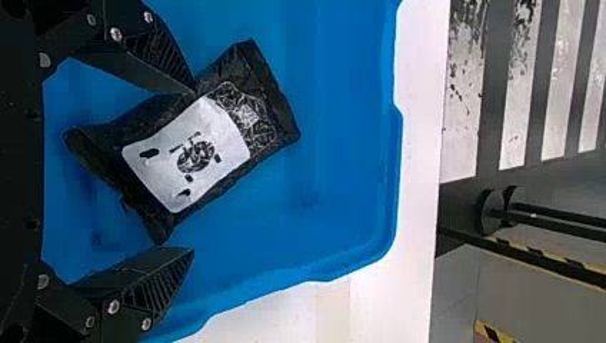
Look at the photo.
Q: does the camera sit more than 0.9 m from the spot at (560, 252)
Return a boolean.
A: True
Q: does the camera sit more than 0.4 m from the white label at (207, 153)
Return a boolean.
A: False
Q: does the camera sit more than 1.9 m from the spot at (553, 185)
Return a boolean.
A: True
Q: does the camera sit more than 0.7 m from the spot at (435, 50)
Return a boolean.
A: False
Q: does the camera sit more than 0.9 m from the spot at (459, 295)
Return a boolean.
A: True
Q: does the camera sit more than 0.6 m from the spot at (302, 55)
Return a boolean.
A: False
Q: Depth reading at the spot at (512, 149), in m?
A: Close to 2.21 m.
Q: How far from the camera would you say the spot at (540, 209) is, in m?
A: Looks like 2.08 m.
